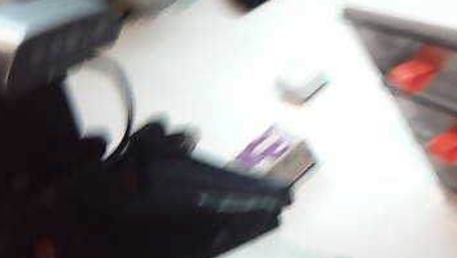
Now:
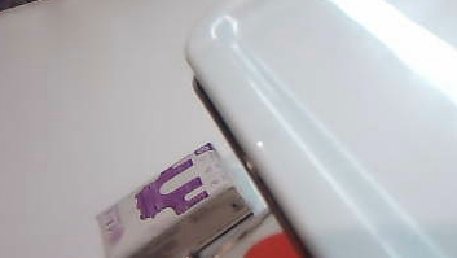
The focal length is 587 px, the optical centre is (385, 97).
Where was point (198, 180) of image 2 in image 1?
[279, 141]
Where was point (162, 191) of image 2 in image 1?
[255, 152]
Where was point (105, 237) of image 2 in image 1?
hidden
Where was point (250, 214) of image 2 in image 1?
[315, 162]
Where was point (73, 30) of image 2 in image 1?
[81, 106]
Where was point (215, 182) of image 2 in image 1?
[292, 139]
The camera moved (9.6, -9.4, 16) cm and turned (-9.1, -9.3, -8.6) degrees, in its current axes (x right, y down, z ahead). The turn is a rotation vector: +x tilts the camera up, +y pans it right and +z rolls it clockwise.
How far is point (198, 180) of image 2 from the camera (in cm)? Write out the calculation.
Same point in image 1: (279, 141)
Lens distortion: small
Corrected for the turn = (279, 141) rotated by (9.1, 9.3, 8.6) degrees = (377, 39)
Parallax in x = 377 - 198 = 179 px
Pixels from centre = 377 - 385 = -8 px
Depth = (focal length × move right - pixels from centre × move ahead) / parallax = (587 × 9.6 - (-8) × 16) / 179 = (5635.2 - (-128)) / 179 = 5763.2 / 179 = 32.2 cm
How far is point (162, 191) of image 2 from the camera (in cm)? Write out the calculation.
Same point in image 1: (255, 152)
Lens distortion: small
Corrected for the turn = (255, 152) rotated by (9.1, 9.3, 8.6) degrees = (353, 46)
Parallax in x = 353 - 162 = 191 px
Pixels from centre = 353 - 385 = -32 px
Depth = (focal length × move right - pixels from centre × move ahead) / parallax = (587 × 9.6 - (-32) × 16) / 191 = (5635.2 - (-512)) / 191 = 6147.2 / 191 = 32.2 cm
